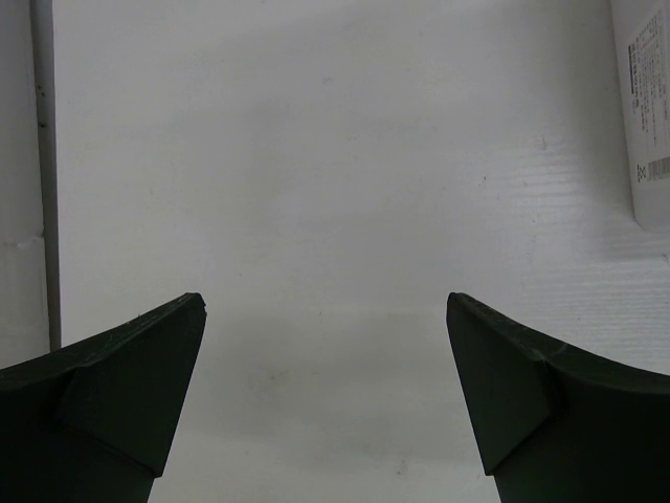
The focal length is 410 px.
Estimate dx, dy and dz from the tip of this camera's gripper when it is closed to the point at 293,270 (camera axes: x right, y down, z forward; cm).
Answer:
(-2.3, -0.8, 11.6)

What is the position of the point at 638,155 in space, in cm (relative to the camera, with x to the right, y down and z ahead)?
(13.8, -4.7, 18.7)

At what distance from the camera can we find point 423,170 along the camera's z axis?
23.7 centimetres

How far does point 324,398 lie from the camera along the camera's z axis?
257 mm

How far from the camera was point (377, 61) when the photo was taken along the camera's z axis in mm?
248

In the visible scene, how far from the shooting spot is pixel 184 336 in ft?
0.440

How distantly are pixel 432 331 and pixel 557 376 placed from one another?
16.1cm

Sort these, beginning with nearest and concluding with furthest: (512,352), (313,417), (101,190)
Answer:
(512,352) → (313,417) → (101,190)

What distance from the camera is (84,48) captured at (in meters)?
0.333

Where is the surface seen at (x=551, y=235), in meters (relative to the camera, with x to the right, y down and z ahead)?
(0.112, -0.012, 0.214)

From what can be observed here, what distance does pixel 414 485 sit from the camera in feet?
0.777

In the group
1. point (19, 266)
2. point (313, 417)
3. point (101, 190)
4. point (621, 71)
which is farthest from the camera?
point (19, 266)

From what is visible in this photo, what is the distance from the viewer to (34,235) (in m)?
0.417

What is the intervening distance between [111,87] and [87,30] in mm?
57

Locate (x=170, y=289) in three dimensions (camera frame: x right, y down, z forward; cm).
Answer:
(-12.3, 2.4, 30.0)

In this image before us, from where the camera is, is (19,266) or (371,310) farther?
(19,266)

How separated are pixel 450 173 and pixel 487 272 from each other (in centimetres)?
5.9

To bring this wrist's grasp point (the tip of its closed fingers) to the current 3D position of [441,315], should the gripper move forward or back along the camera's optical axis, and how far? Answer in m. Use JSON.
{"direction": "forward", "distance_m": 0.083}

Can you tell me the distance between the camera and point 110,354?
0.300 feet

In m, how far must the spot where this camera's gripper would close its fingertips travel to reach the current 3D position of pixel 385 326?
0.103

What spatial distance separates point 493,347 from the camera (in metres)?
0.106

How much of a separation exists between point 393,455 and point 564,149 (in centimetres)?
19.6

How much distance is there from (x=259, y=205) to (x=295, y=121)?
6.0 cm

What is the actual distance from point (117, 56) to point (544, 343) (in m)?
0.364

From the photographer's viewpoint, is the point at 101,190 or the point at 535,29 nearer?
the point at 535,29

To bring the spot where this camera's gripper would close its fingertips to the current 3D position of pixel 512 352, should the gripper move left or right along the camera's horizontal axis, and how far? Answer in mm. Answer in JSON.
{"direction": "right", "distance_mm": 46}
